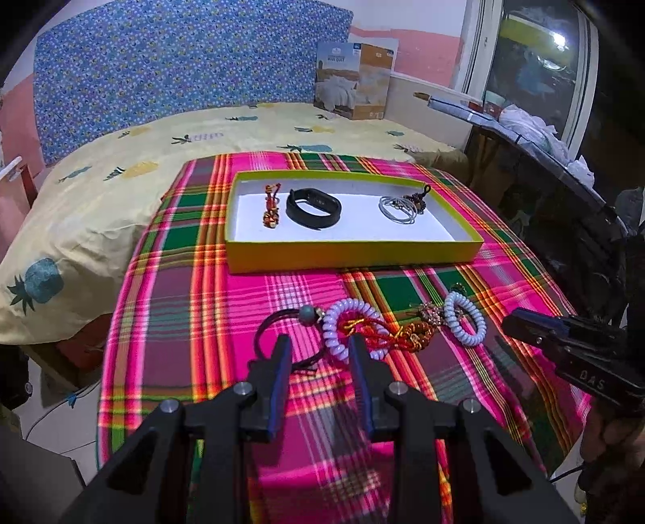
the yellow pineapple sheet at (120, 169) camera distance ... 50 centimetres
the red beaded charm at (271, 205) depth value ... 27 centimetres
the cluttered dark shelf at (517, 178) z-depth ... 95 centimetres
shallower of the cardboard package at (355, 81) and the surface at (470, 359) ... the surface at (470, 359)
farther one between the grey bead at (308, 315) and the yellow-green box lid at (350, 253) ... the yellow-green box lid
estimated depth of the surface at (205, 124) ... 87 centimetres
